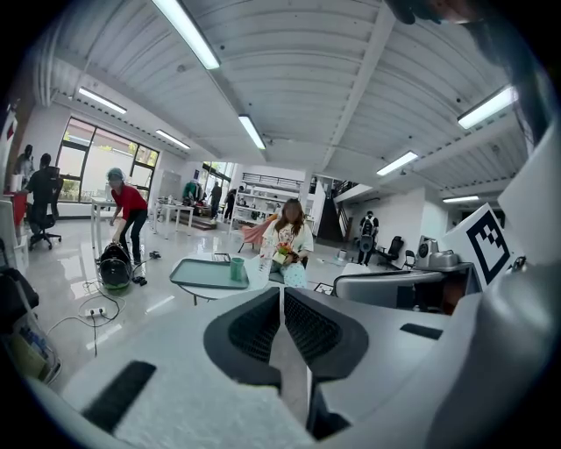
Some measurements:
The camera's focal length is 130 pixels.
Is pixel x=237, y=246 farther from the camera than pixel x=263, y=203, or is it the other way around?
Pixel x=263, y=203 is further away.
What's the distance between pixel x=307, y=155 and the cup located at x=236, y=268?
approx 3.80m
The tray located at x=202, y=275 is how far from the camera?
That's 0.53m.
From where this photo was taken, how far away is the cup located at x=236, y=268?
About 0.55m.
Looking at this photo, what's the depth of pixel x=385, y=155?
I'd estimate 2.41m.
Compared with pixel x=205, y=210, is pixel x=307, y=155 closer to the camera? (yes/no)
yes
